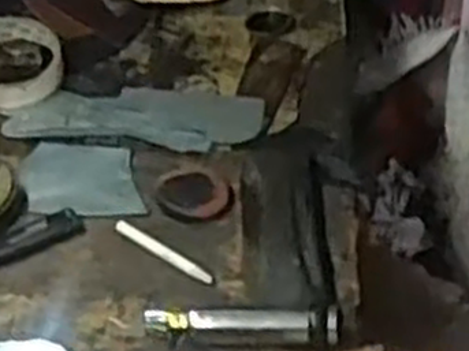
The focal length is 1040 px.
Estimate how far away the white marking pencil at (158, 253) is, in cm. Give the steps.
Edges: (115, 223), (213, 284)
True size parallel to the image plane ~ 7.9 cm
Size in the image = sqrt((213 - 115)**2 + (284 - 223)**2) = 115 px
Depth = focal length * true size / size in the image = 1040 * 7.9 / 115 = 71.4 cm
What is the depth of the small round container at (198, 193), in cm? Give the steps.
Edges: (153, 196), (234, 196)
True size parallel to the image plane ~ 5.9 cm
Size in the image = 234 - 153 = 81 px
Depth = focal length * true size / size in the image = 1040 * 5.9 / 81 = 75.8 cm
